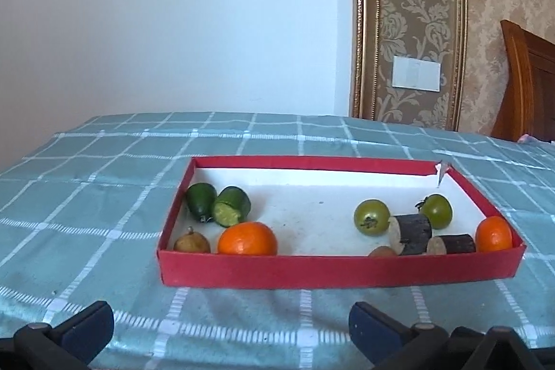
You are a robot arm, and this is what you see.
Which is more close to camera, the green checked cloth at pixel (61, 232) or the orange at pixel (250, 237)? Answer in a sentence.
Looking at the green checked cloth at pixel (61, 232) and the orange at pixel (250, 237), the camera sits closer to the orange.
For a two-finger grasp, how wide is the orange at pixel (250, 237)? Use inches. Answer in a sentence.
The span of the orange at pixel (250, 237) from edge to edge is 0.9 inches.
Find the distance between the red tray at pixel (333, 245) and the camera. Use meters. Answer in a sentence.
The red tray at pixel (333, 245) is at a depth of 0.305 meters.
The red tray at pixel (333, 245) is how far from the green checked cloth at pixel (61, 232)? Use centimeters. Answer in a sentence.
The segment joining the green checked cloth at pixel (61, 232) and the red tray at pixel (333, 245) has a length of 26.1 centimeters.
